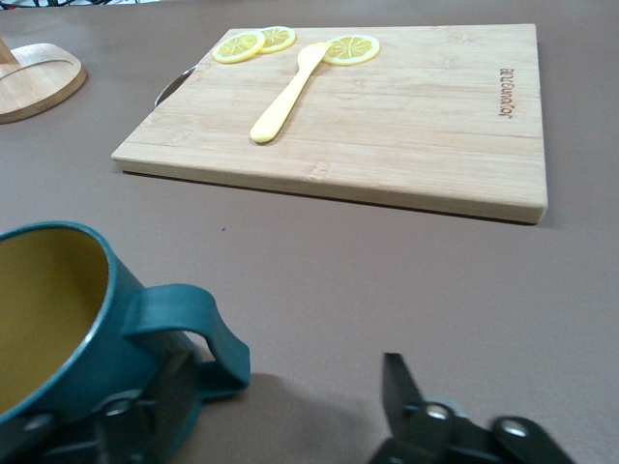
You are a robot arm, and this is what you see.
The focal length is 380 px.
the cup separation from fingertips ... 3.3 inches.
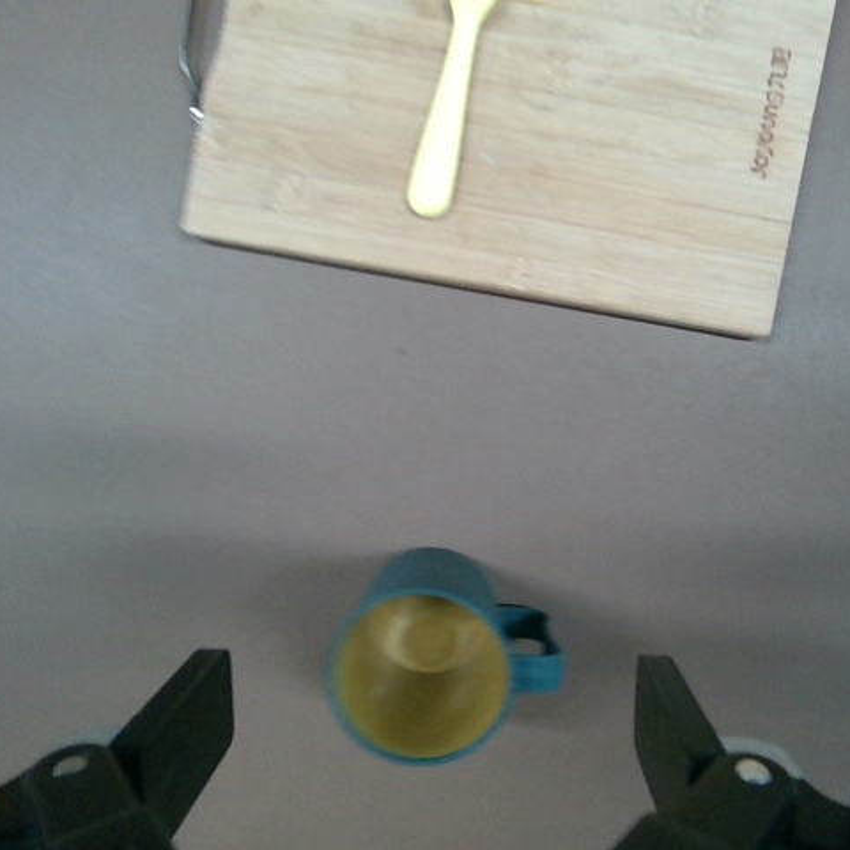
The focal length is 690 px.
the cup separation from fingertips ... 7.6 inches.
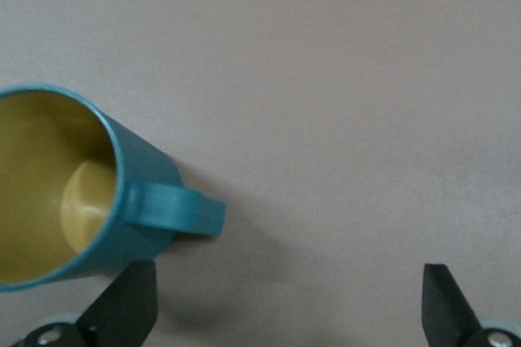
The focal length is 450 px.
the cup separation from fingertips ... 6.5 inches.
